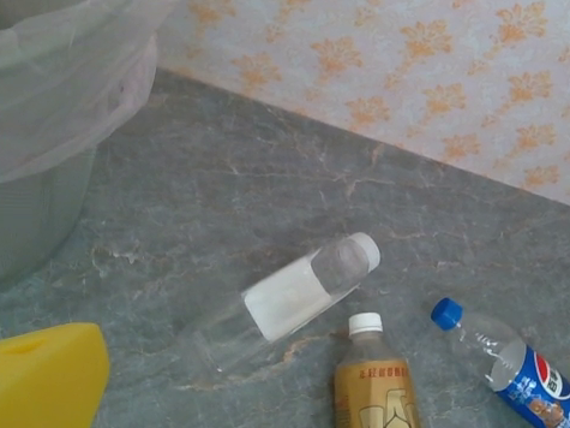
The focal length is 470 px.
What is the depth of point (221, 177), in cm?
48.6
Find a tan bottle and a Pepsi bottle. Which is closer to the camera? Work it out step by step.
Tan bottle: pixel (376, 405), depth ~ 37.4 cm
Pepsi bottle: pixel (498, 356), depth ~ 47.1 cm
Compare the depths: 37.4 < 47.1
Answer: tan bottle
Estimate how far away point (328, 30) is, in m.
0.484
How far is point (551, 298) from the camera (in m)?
0.613
